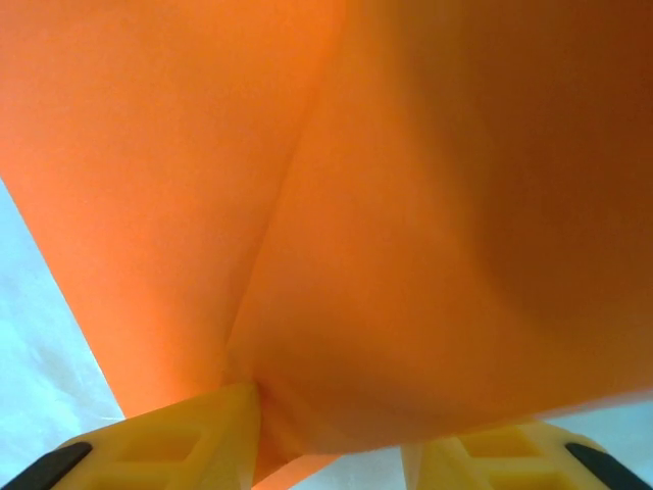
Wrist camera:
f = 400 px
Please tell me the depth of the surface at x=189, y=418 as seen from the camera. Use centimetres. 7.2
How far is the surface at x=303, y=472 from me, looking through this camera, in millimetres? 100
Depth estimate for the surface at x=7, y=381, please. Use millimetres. 97
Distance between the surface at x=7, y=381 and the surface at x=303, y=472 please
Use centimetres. 7.6
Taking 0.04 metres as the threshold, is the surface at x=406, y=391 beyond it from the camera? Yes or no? yes
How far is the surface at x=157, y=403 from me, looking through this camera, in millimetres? 97
